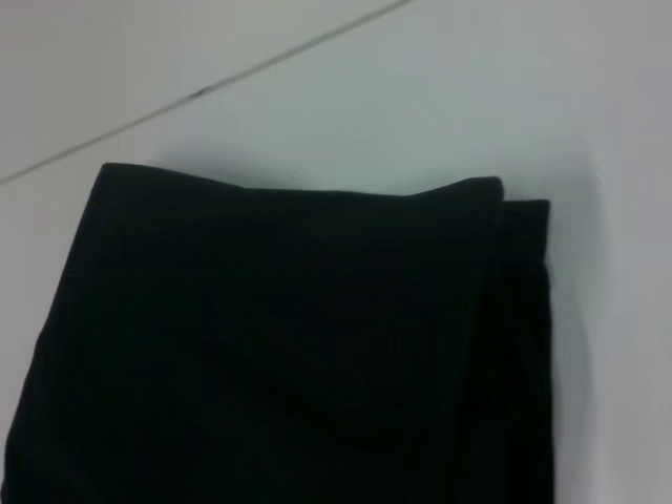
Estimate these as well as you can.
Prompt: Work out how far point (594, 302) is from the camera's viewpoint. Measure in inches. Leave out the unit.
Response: 10.2

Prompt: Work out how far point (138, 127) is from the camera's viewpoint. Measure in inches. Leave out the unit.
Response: 16.7

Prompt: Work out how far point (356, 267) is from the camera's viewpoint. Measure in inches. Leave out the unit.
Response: 11.1

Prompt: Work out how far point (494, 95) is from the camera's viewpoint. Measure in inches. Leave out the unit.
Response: 12.3

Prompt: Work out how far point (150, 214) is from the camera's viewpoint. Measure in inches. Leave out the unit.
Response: 13.4

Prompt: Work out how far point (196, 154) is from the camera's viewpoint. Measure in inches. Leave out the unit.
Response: 15.4

